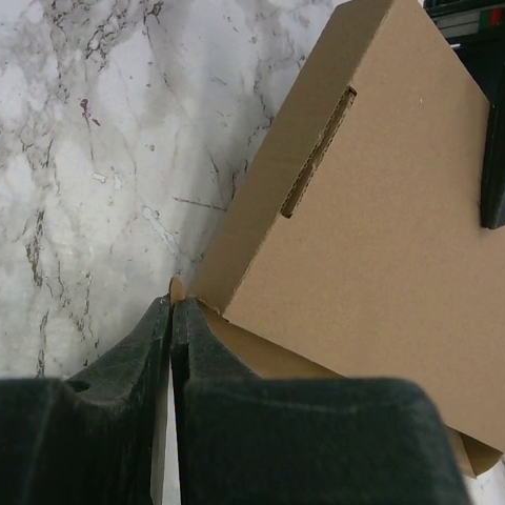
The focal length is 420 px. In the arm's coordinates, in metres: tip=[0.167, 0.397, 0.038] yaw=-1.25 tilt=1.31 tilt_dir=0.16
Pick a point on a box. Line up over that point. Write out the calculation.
Box: at (352, 257)
Spot straight below the gripper: (145, 319)
Offset right in the image ≈ 0.058 m
Offset up in the image ≈ 0.017 m
Image right, in the arm's axes = (cos(yaw), sin(yaw)) = (cos(-1.25), sin(-1.25)) = (0.315, -0.949)
Image up, in the arm's axes = (-sin(yaw), cos(yaw)) = (0.949, 0.315)
Move = offset right × image right + offset up × image up = 0.058 × (0.315, -0.949) + 0.017 × (0.949, 0.315) = (0.034, -0.050) m
Goal = tip + move = (0.167, 0.397) + (0.034, -0.050) = (0.201, 0.347) m
Distance to move = √(0.034² + (-0.050)²) = 0.060 m
Lined up already (within 0.02 m)? 0.060 ≥ 0.02, so no
